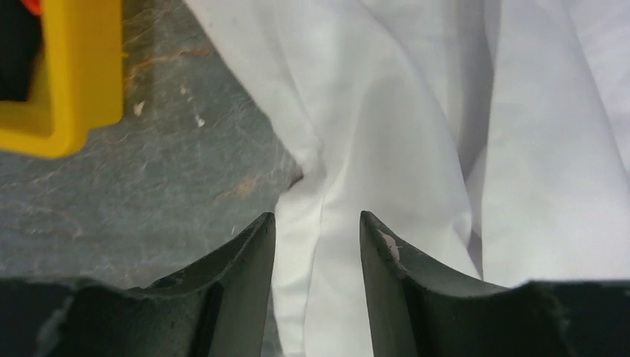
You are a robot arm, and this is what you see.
Q: Is the white cloth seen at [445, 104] within a radius of 7 cm around the gripper fingertips?
[a] Yes [b] No
A: [b]
Q: Determine the axial distance between the fingertips and the yellow bin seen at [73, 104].
[a] 4.0 cm [b] 6.3 cm
A: [b]
Q: Which way is the yellow bin from the fingertips, left or right, and how far?
[a] 13.3 cm to the left [b] 13.3 cm to the right
A: [a]
